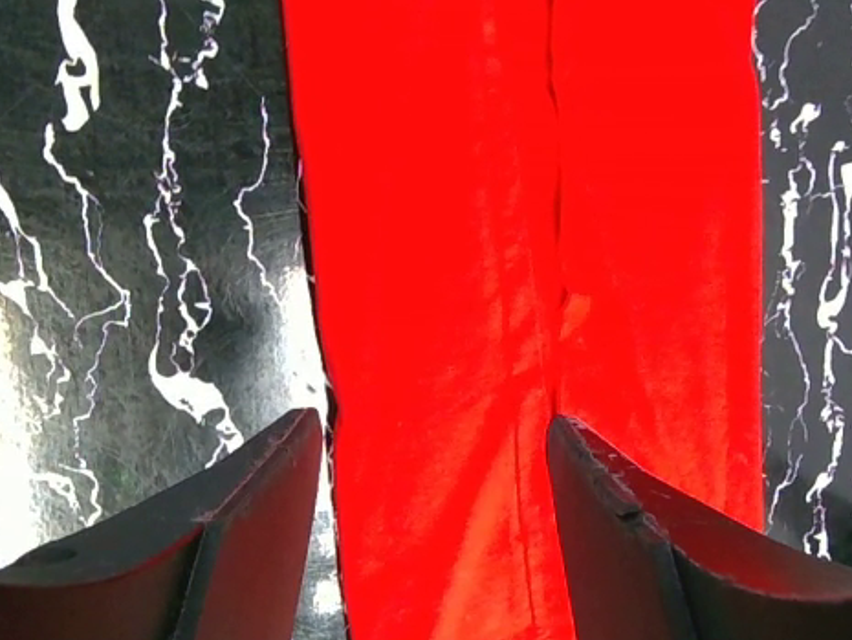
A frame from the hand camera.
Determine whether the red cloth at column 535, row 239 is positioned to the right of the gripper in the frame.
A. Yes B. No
A. Yes
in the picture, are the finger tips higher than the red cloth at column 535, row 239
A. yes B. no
B. no
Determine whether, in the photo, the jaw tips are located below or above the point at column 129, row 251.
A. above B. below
B. below
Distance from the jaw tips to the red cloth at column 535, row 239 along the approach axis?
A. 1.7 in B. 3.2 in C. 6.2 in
C. 6.2 in
